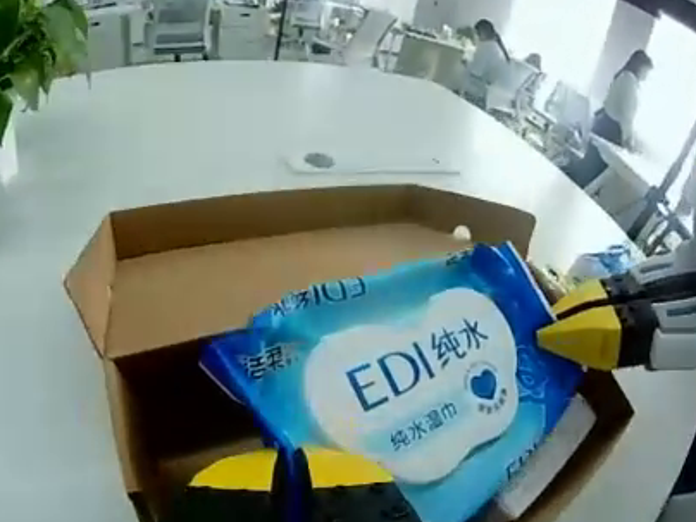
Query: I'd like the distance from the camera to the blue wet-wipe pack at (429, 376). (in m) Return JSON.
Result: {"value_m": 0.144}
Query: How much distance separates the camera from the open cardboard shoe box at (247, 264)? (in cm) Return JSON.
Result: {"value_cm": 24.8}
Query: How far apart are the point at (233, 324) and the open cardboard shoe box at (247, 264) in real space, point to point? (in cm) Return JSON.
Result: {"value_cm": 9.0}
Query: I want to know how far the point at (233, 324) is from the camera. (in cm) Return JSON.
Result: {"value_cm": 16.4}
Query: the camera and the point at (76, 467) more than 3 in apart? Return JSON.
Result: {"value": true}
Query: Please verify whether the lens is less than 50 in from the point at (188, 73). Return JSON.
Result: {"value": true}
